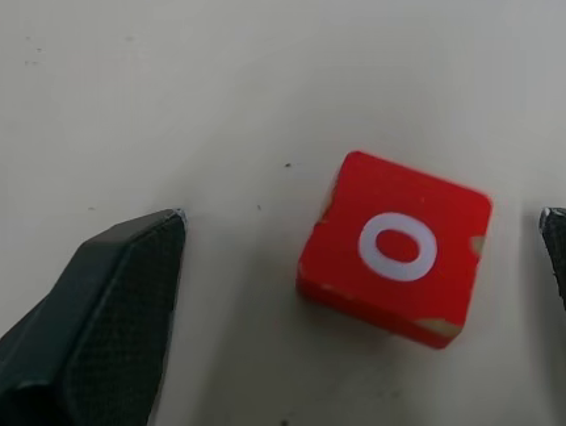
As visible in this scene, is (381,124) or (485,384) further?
(381,124)

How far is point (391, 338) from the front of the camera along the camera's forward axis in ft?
0.31

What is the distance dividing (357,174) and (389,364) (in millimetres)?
34

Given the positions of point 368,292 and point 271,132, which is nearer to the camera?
point 368,292

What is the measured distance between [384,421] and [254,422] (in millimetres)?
21

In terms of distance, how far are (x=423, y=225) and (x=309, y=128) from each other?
3.9cm

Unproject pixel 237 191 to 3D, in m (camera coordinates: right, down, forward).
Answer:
(-0.009, -0.005, 0.109)

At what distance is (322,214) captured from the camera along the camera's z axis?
0.10 meters

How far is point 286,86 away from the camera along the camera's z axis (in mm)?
124

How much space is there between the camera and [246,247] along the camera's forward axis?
0.336ft

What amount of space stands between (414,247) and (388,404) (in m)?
0.03

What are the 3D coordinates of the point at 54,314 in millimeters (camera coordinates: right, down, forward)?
(-27, 12, 65)

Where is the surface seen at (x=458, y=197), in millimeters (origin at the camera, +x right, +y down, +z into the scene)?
(32, -3, 94)

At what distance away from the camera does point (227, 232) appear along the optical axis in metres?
0.10

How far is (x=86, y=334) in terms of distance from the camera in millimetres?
63

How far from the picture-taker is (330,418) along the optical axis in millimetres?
87

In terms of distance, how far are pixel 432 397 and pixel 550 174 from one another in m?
0.06

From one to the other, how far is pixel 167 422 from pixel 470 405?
50mm

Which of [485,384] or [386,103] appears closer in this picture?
[485,384]

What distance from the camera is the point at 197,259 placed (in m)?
0.10

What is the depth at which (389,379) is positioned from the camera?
0.09 metres
